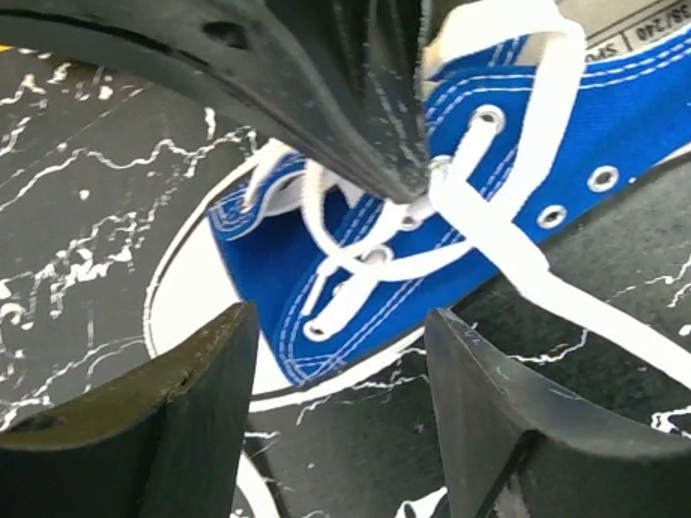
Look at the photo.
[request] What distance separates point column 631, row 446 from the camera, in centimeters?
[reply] The camera is 6.6 cm from point column 631, row 446.
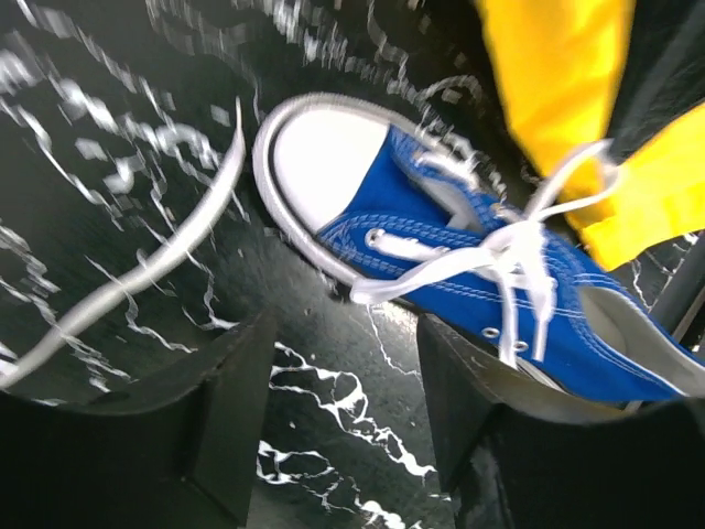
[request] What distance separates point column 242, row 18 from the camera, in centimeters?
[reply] The camera is 24.3 cm from point column 242, row 18.
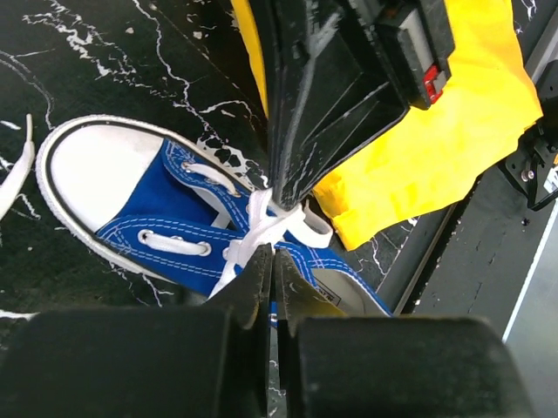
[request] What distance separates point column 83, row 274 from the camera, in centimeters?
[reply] The camera is 21.7 cm from point column 83, row 274.
